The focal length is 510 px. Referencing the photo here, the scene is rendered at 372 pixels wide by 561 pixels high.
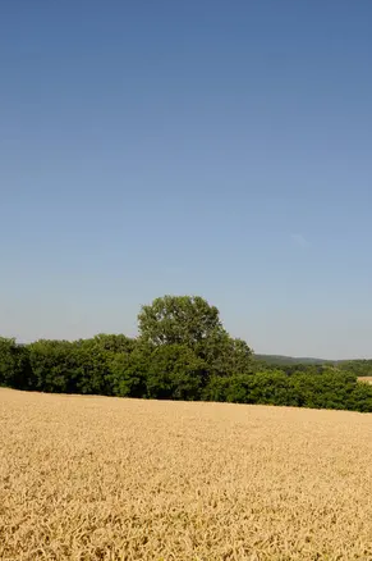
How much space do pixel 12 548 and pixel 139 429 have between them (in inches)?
480

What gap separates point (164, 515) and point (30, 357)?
49.6m

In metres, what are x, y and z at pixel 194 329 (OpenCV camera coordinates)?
(1.20, 6.92, 69.18)

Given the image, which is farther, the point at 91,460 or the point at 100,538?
the point at 91,460

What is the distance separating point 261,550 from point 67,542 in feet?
5.27

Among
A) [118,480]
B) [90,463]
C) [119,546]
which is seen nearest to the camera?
[119,546]

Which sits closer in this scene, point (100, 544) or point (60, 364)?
point (100, 544)

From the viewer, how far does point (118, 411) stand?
2484 centimetres

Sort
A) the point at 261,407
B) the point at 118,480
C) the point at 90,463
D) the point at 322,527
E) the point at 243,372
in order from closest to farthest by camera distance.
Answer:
the point at 322,527, the point at 118,480, the point at 90,463, the point at 261,407, the point at 243,372

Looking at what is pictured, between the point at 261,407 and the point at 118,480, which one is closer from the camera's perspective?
the point at 118,480

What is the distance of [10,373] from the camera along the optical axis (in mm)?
49688

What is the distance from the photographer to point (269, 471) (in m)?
8.54

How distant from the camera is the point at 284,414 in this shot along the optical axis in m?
29.3

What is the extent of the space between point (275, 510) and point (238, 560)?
74.2 inches

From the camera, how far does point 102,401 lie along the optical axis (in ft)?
115

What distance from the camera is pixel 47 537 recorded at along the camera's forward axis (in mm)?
4331

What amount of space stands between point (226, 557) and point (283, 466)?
5.67 meters

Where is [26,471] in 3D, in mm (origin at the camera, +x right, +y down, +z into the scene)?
(-2454, 2951, 7574)

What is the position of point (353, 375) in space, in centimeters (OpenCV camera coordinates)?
(1482, 857, 4502)

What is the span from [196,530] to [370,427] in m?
20.4

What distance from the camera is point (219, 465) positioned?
9.12 metres

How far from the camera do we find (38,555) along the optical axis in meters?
3.89

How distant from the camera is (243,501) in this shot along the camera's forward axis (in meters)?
5.92
